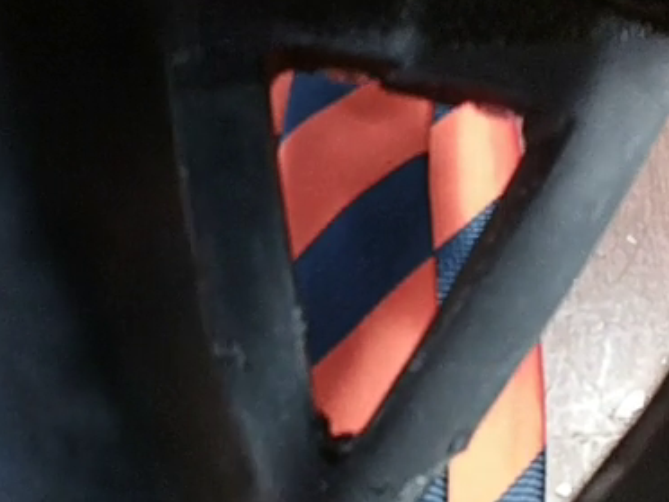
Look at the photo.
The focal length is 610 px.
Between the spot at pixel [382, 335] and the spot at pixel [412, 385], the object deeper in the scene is the spot at pixel [382, 335].
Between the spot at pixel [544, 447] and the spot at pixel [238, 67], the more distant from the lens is the spot at pixel [544, 447].
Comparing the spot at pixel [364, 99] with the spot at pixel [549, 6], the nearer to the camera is the spot at pixel [549, 6].
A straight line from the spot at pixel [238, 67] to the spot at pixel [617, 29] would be 1.8 inches long.
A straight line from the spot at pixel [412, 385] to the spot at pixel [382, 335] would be 1.7 inches long.
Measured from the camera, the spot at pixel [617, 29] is 2.6 inches away.
